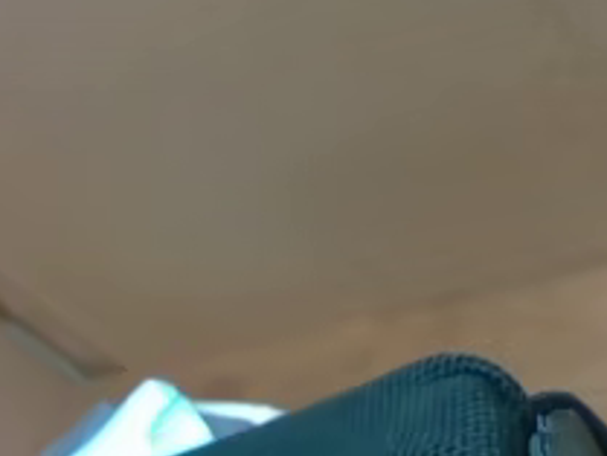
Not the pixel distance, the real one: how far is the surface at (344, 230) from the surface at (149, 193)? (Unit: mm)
210 mm.
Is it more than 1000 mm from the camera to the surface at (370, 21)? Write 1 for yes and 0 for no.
0
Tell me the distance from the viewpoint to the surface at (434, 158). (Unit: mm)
912 mm.
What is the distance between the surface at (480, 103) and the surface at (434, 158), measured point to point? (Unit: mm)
86 mm.
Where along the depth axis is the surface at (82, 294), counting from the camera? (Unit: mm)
1229 mm.
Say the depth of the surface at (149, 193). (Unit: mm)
1061 mm.
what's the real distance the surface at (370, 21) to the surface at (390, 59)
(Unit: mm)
42 mm.
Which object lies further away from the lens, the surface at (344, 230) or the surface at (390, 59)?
The surface at (344, 230).
